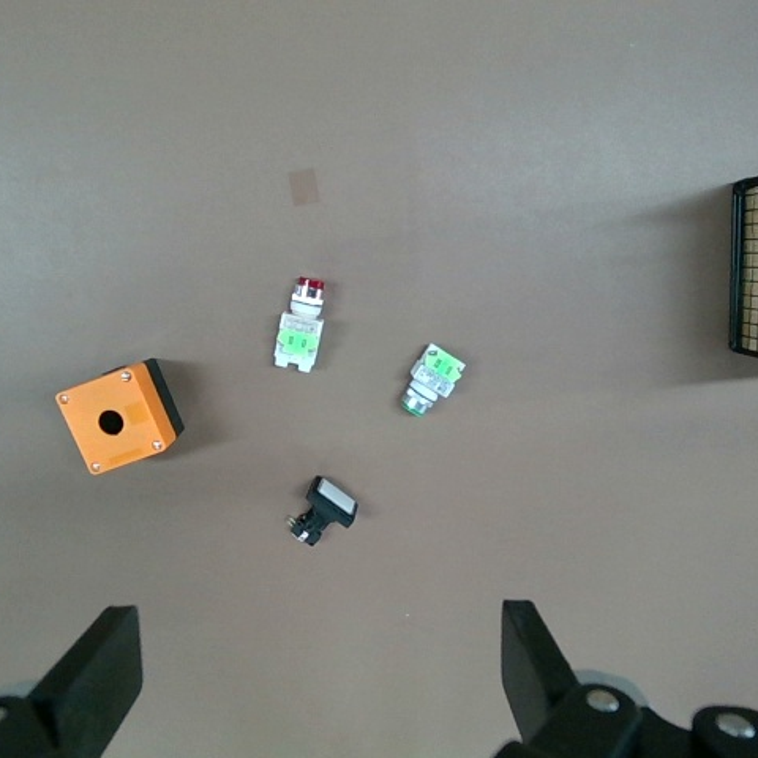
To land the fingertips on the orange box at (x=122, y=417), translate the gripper 19.5 cm to the left, 0.4 cm up and 35.6 cm forward.
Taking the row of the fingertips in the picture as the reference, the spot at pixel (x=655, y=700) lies below it.
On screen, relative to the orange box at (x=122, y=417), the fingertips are lower.
